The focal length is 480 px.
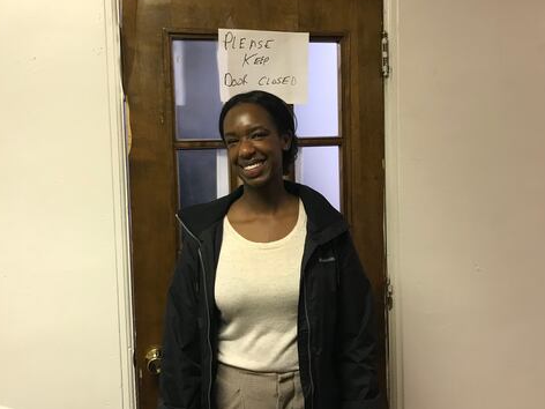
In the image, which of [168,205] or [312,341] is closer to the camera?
[312,341]

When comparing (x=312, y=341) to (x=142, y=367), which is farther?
(x=142, y=367)

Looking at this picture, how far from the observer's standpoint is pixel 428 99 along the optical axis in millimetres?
1317

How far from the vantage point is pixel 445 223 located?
1.36m

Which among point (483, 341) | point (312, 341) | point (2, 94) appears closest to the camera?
point (312, 341)

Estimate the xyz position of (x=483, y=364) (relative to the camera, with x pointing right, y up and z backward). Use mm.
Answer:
(609, -461, -1408)

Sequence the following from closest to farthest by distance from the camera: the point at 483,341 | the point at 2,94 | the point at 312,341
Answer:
the point at 312,341
the point at 2,94
the point at 483,341

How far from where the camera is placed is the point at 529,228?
1.40 metres

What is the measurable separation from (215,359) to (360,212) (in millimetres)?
555

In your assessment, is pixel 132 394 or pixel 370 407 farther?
pixel 132 394

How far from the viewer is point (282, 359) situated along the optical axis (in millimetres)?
1016

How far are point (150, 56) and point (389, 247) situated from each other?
81 cm

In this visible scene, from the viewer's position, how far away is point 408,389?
4.51 feet

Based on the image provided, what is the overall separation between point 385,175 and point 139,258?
693mm

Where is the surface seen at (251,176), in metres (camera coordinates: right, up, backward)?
(-0.04, 0.06, -1.00)

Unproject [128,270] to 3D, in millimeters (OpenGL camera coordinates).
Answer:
(-366, -169, -1250)

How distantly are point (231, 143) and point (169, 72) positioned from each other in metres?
0.34

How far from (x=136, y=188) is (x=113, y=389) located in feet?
1.70

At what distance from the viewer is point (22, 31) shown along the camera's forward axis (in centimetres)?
117

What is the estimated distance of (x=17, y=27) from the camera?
1.17 m

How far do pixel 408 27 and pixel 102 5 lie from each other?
794mm

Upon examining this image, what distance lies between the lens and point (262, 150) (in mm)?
987

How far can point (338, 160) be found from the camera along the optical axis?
1334 millimetres
